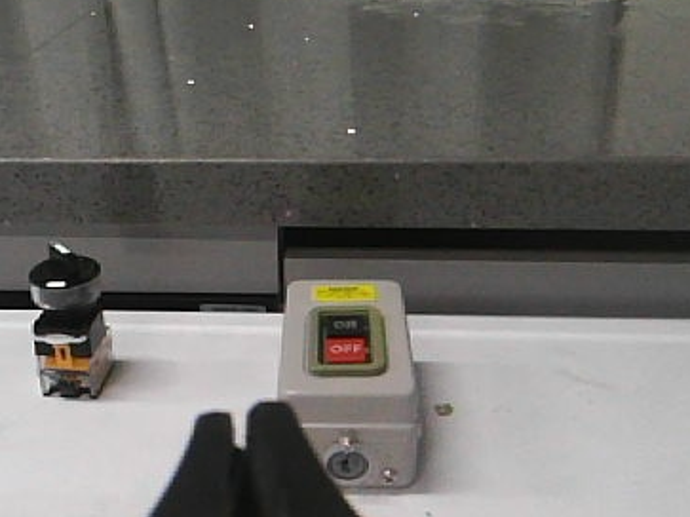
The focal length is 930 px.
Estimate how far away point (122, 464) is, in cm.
42.0
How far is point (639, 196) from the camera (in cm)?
47.8
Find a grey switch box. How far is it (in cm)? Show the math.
Location: (348, 386)
Endpoints: (280, 383), (415, 383)
Apparent size = 415 - 280 = 135 px
Real size: about 5.5 cm
Depth = focal length * real size / apparent size = 930 * 5.5 / 135 = 37.9 cm
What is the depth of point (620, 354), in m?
0.48
